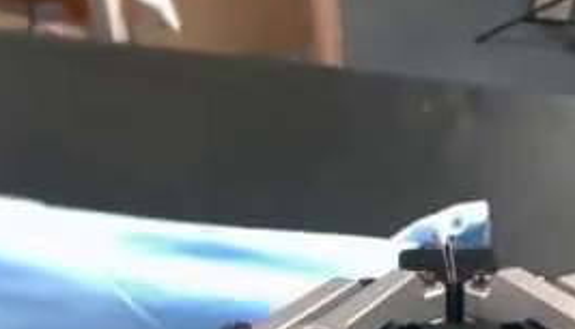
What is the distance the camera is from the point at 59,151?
47.3 cm

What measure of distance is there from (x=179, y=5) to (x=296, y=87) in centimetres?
155.9

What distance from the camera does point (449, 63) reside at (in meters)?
2.223

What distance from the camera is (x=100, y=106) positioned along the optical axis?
1.687 feet

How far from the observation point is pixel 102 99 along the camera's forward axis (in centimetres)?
52.0

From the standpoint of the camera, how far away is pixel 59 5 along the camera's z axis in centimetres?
128.2

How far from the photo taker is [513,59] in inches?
86.85

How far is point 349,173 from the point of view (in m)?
0.421

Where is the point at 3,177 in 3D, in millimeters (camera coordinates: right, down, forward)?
(-165, 6, 455)

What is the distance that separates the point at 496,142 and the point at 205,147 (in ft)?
0.595

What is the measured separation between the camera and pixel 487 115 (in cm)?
45.4

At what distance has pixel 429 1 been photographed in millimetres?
2645

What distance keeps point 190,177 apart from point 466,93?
0.193 m

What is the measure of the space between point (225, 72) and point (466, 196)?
0.737ft

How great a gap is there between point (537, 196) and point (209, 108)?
22.9 cm

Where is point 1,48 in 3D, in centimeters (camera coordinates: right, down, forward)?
(-22.4, -9.5, 60.3)

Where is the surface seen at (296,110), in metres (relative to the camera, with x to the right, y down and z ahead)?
(0.007, -0.037, 0.483)
